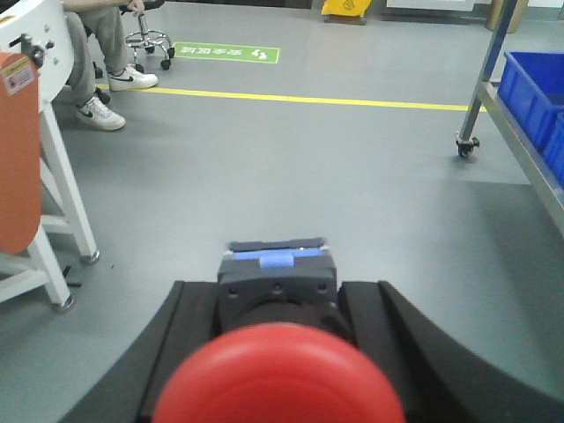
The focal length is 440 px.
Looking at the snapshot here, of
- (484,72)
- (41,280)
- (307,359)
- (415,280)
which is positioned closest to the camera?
(307,359)

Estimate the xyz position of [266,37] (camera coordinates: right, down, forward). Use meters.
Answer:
(-0.108, -1.205, 3.292)

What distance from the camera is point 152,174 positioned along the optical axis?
6.386 feet

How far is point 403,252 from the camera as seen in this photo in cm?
160.7

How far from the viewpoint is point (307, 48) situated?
315.4cm

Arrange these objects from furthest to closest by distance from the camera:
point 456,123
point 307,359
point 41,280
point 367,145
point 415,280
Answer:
point 456,123, point 367,145, point 415,280, point 41,280, point 307,359

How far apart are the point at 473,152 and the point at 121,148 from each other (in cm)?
170.3

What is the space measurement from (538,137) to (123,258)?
146.6 centimetres

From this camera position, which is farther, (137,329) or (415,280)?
(415,280)

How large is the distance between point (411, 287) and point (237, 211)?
0.72 meters

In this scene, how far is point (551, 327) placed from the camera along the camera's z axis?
1.37 meters

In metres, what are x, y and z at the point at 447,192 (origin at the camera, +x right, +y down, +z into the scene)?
(0.718, -0.021, 1.890)

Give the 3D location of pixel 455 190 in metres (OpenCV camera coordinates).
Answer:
(0.756, -0.028, 1.902)

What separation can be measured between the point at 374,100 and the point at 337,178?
826 mm

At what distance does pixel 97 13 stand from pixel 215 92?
28.21 inches

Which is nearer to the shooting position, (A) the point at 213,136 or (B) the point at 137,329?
(B) the point at 137,329

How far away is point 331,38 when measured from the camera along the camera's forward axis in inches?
130.31

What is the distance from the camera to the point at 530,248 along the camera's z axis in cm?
163.8

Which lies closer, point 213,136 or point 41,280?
point 41,280

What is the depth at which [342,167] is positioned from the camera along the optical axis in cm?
201.3

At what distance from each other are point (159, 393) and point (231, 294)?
1.33 inches

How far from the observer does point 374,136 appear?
2.24m

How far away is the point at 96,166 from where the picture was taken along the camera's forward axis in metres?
1.99
